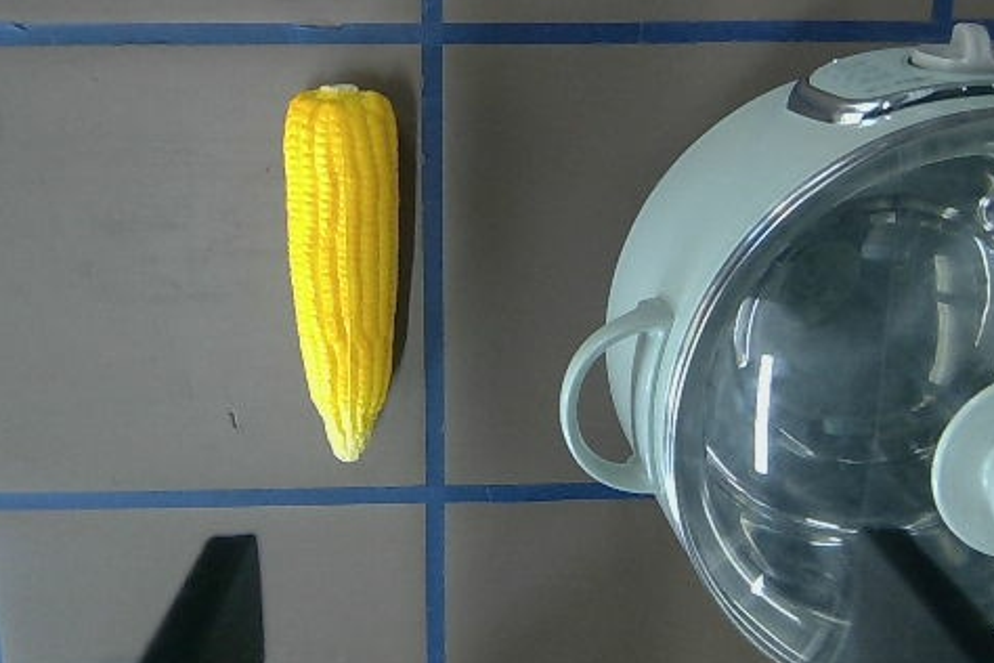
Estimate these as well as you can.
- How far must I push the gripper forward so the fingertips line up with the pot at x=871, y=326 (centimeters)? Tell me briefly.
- The approach-axis offset between the TCP and the pot at x=871, y=326 is 27cm.
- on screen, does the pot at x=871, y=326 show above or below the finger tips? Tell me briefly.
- The pot at x=871, y=326 appears above the finger tips in the photo.
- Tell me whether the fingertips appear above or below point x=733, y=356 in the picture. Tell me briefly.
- The fingertips appear below point x=733, y=356 in the picture.
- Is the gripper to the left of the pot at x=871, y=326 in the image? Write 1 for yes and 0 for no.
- 1
